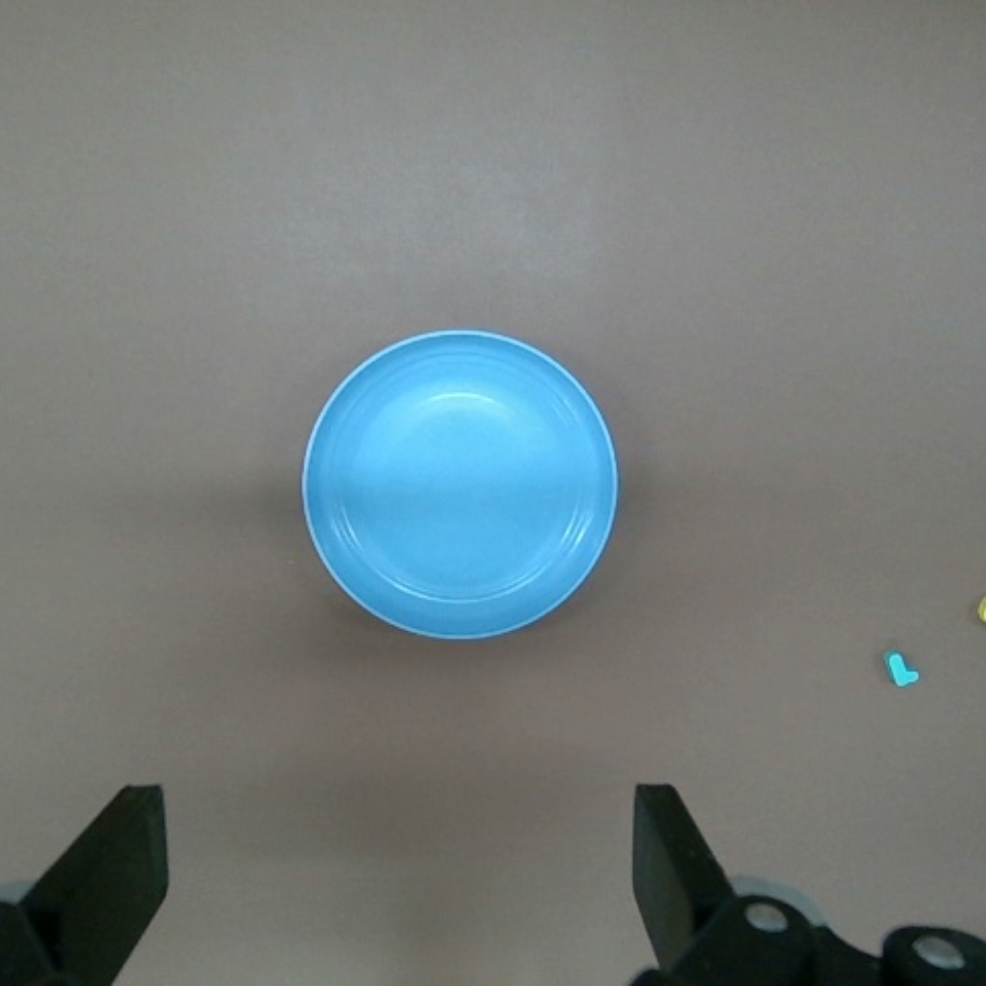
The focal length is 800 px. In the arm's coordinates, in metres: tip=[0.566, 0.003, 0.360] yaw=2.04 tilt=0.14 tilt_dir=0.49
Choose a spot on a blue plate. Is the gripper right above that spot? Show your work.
Blue plate: pixel (461, 481)
Spot straight below the gripper: (434, 469)
Gap right in the image ≈ 0.017 m
Gap up in the image ≈ -0.009 m
Image right, in the arm's axes = (cos(yaw), sin(yaw)) = (cos(2.04), sin(2.04)) = (-0.452, 0.892)
Image up, in the arm's axes = (-sin(yaw), cos(yaw)) = (-0.892, -0.452)
Move = gap right * image right + gap up * image up = 0.017 * (-0.452, 0.892) + (-0.009) * (-0.892, -0.452) = (0.000, 0.019) m
New position = tip + move = (0.566, 0.003) + (0.000, 0.019) = (0.566, 0.022) m
Distance to move = sqrt(0.000^2 + 0.019^2) = 0.019 m
Lined up (within 0.02 m)? 0.019 < 0.02, so yes
